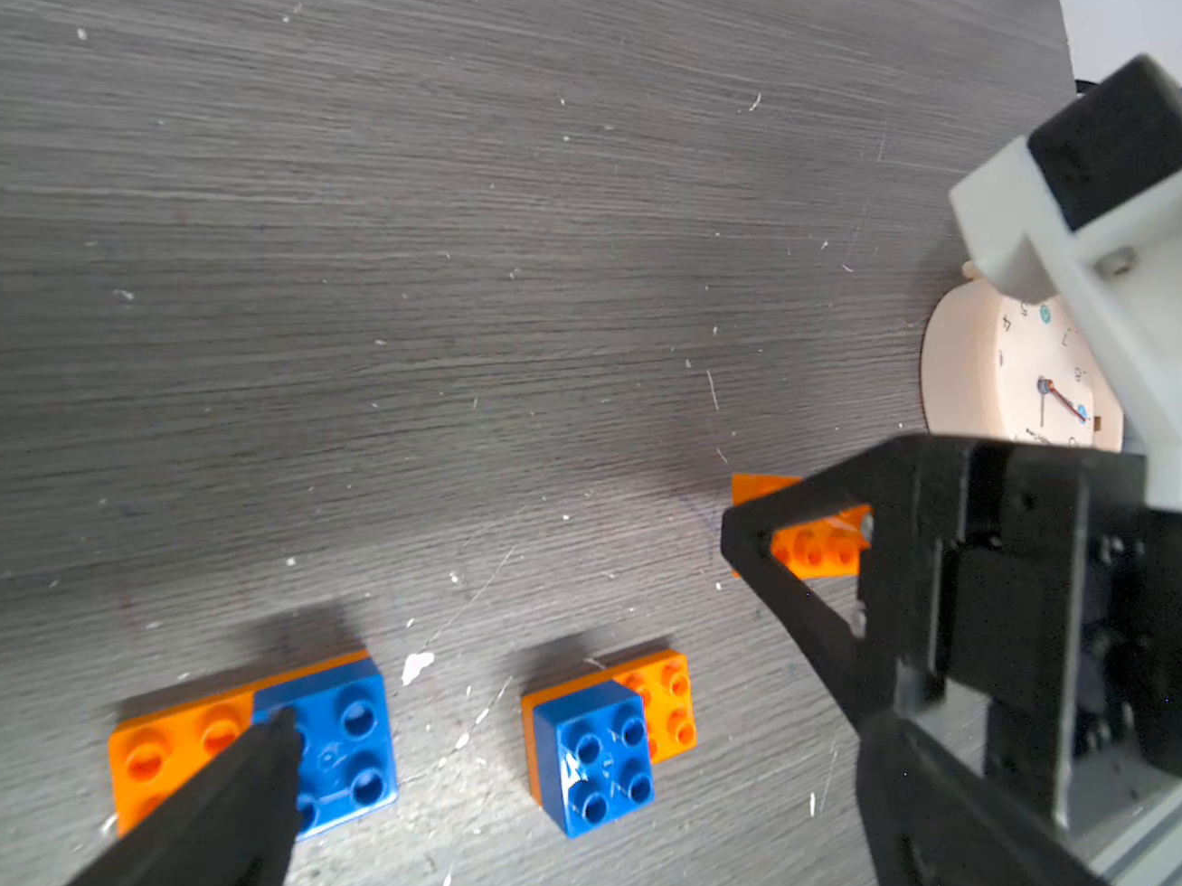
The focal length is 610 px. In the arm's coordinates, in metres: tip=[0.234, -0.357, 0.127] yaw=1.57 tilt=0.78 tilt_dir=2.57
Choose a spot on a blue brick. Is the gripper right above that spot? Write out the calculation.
Blue brick: at (592, 746)
Spot straight below the gripper: (399, 643)
Error right in the image ≈ 0.052 m
Error up in the image ≈ -0.028 m
Image right, in the arm's axes = (cos(yaw), sin(yaw)) = (cos(1.57), sin(1.57)) = (0.001, 1.000)
Image up, in the arm's axes = (-sin(yaw), cos(yaw)) = (-1.000, 0.001)
Move = error right × image right + error up × image up = 0.052 × (0.001, 1.000) + (-0.028) × (-1.000, 0.001) = (0.028, 0.052) m
New position = tip + move = (0.234, -0.357) + (0.028, 0.052) = (0.262, -0.305) m
Length of the move = √(0.028² + 0.052²) = 0.059 m
Lined up (within 0.02 m)? 0.059 ≥ 0.02, so no
